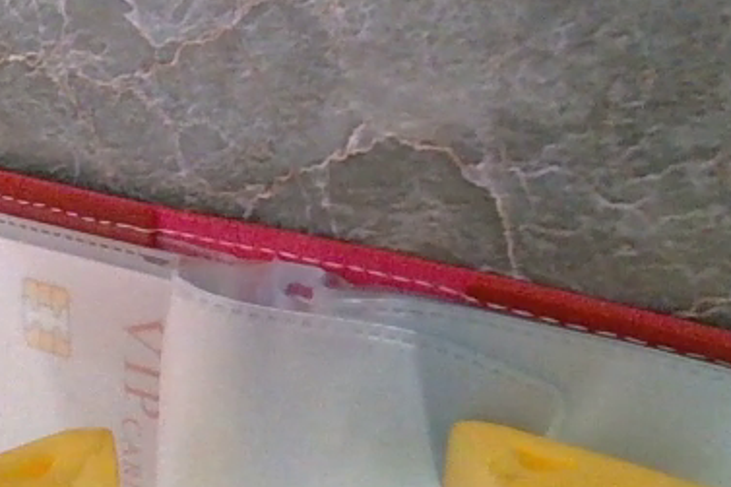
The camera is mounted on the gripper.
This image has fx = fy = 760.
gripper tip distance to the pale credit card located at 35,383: 4.7 cm
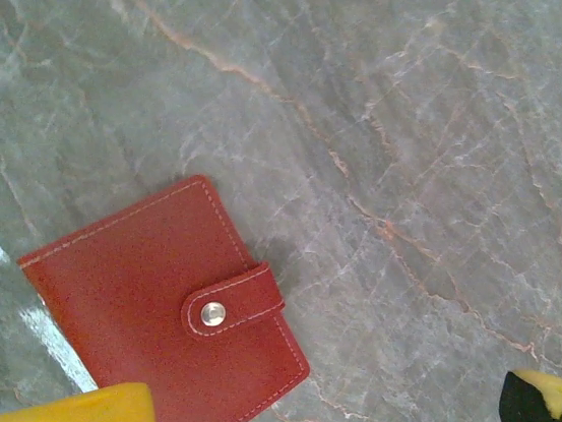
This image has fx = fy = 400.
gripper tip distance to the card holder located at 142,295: 9.3 cm
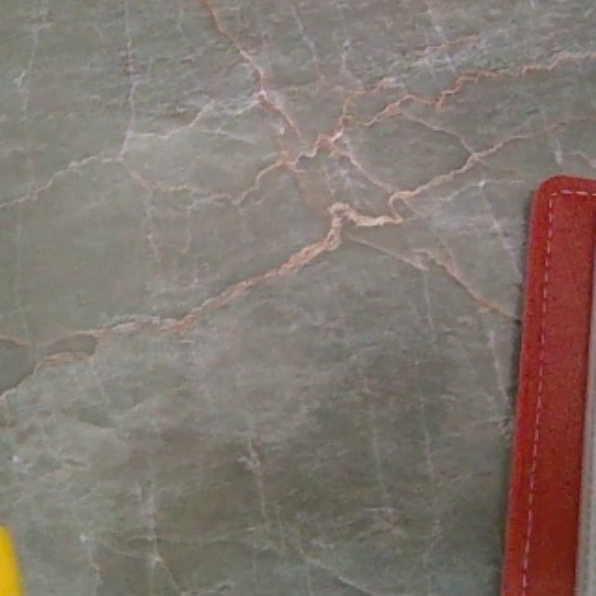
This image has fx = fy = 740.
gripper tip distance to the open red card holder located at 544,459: 5.8 cm
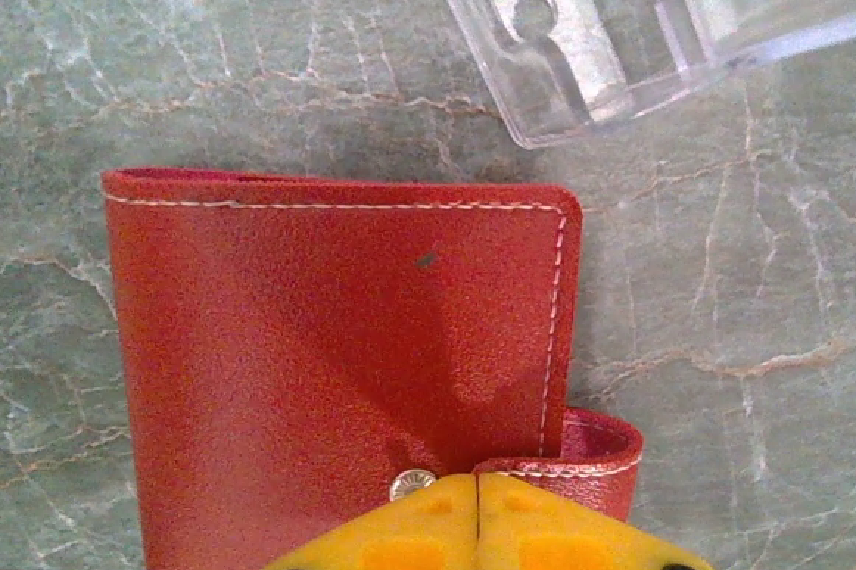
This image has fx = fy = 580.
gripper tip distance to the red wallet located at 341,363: 3.2 cm
